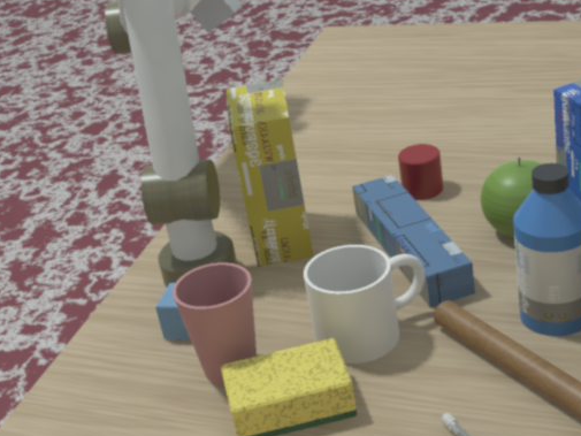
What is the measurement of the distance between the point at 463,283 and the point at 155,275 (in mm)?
329

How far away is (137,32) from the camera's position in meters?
1.03

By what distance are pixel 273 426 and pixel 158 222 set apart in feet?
0.90

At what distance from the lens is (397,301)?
1.02 meters

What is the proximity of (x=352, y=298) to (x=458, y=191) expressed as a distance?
1.025 feet

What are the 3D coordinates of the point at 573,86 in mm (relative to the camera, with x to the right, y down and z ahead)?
(255, -118, 1014)

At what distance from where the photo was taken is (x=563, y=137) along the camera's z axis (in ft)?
3.38

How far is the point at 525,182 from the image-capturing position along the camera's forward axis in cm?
108.2

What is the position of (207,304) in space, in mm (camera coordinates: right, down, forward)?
(-76, 79, 1009)

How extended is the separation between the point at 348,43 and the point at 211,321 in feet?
2.60

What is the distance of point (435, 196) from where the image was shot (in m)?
1.22

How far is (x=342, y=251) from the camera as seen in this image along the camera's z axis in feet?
3.34

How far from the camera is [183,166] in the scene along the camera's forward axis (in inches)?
42.32

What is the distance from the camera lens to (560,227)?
36.58 inches

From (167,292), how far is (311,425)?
220 millimetres

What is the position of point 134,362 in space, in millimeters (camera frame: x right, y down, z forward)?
(-148, 137, 1044)

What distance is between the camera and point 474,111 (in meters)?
1.39
